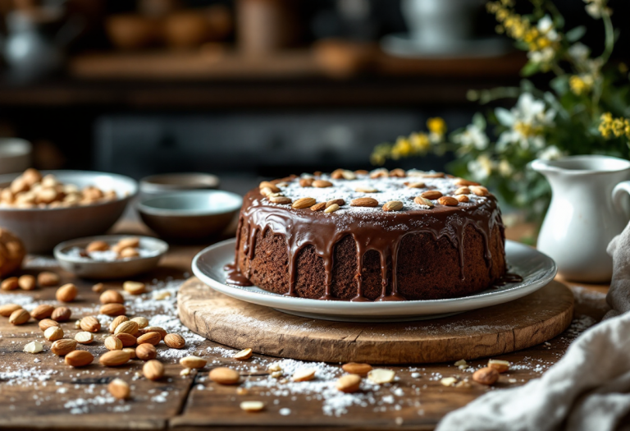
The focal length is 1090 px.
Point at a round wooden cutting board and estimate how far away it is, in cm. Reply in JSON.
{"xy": [378, 337], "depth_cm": 75.1}
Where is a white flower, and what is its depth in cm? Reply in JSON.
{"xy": [525, 123], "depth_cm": 101.5}
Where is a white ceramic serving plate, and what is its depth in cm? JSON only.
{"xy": [380, 310], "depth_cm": 74.5}
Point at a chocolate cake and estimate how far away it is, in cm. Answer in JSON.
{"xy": [368, 236], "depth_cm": 78.3}
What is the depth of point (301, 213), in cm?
80.5
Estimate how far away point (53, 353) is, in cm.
76.8
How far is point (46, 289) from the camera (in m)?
0.918
